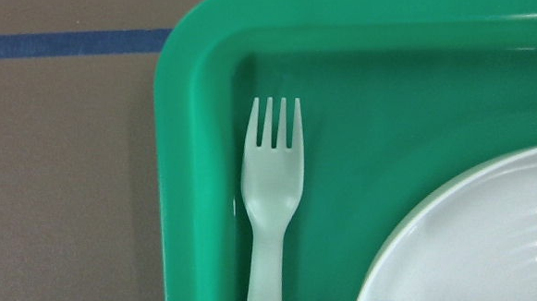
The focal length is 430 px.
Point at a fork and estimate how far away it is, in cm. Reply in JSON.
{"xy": [270, 198], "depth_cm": 18.7}
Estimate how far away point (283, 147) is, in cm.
18.8
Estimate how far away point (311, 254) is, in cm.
20.1
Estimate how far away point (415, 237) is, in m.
0.190
